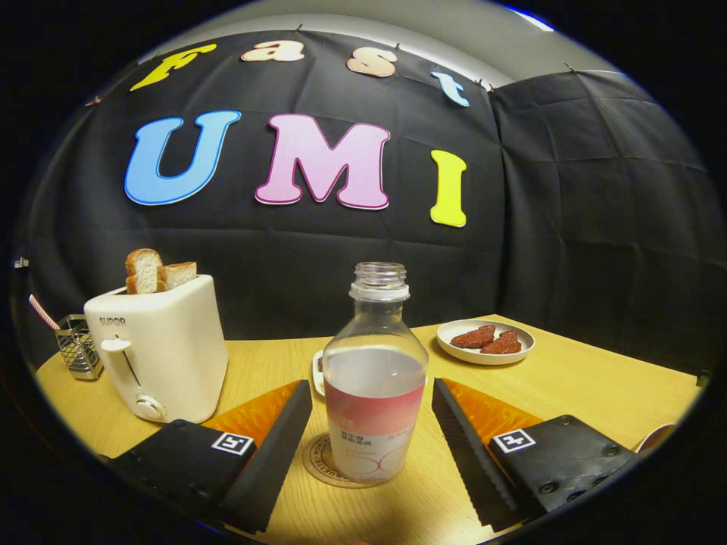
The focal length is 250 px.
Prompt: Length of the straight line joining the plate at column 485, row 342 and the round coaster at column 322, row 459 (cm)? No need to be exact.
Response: About 38 centimetres.

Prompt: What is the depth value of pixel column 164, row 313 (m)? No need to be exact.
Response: About 0.15 metres.

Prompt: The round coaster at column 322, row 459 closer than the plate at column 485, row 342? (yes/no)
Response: Yes.

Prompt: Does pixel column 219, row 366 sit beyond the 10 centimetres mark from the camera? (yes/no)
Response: Yes.

